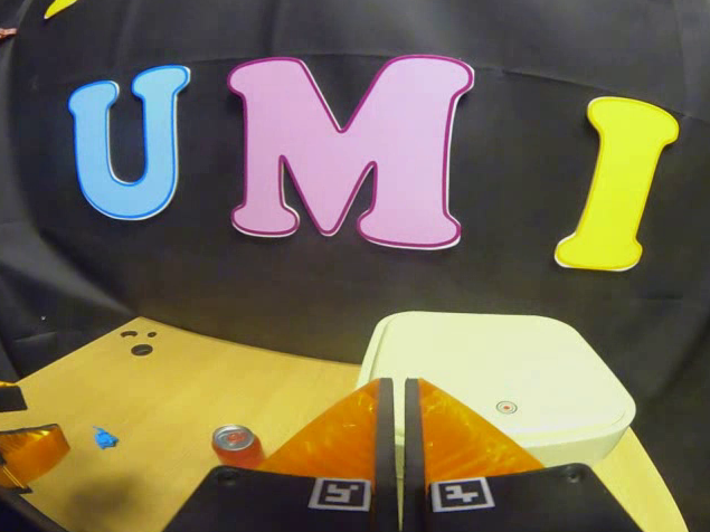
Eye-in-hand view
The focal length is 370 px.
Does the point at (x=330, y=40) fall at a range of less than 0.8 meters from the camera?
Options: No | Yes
Yes
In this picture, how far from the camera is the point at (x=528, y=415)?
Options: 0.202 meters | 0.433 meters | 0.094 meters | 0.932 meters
0.202 meters
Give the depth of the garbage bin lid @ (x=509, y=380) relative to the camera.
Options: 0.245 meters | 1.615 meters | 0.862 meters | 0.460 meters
0.245 meters
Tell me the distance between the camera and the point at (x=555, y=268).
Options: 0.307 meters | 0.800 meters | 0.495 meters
0.495 meters
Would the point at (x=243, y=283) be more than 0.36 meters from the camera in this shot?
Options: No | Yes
Yes
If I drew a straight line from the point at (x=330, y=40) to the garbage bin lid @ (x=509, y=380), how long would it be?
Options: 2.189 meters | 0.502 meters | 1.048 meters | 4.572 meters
0.502 meters
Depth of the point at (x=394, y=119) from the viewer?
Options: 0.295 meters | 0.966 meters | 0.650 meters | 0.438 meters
0.438 meters
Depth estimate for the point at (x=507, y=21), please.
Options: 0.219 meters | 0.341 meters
0.341 meters
